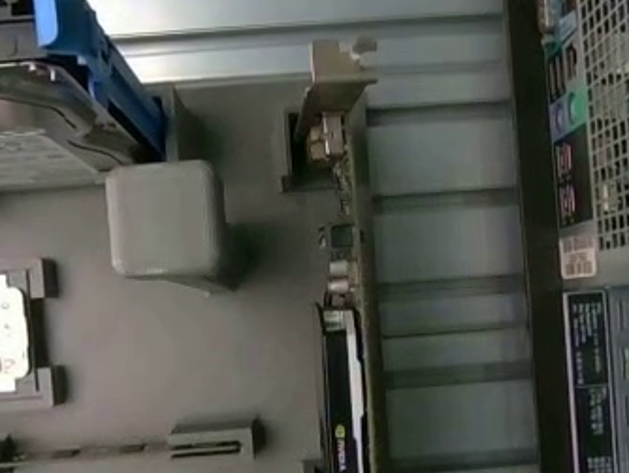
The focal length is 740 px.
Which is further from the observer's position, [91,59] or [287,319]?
[287,319]

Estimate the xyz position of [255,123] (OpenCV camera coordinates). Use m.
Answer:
(-0.026, -0.050, 0.339)

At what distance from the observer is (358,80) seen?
21.7cm

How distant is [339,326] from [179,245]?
8.3cm

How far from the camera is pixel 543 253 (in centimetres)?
32.0

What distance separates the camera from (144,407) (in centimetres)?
32.5

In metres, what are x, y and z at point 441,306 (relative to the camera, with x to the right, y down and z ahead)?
(0.058, 0.032, 0.336)

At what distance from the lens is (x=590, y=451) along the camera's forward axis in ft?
1.027

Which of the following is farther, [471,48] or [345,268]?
[471,48]

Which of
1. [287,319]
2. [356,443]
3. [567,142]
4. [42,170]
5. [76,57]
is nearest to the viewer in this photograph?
[76,57]

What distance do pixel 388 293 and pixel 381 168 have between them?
5.6 centimetres

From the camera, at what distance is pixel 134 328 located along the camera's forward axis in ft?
1.077

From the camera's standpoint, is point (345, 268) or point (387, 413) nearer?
point (345, 268)

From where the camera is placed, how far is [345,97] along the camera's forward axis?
233 mm

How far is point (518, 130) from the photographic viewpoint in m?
0.325

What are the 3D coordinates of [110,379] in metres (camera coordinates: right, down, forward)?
(-0.091, 0.064, 0.325)

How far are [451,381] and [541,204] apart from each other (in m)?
0.088

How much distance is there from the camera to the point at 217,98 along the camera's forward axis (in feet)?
1.117

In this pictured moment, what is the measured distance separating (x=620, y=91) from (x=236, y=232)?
16.6cm

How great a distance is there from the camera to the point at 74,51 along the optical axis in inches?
7.27

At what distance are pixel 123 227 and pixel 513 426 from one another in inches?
8.49

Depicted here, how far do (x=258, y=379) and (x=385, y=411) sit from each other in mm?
59

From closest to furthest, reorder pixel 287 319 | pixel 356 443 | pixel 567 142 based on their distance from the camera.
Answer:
pixel 356 443 < pixel 567 142 < pixel 287 319
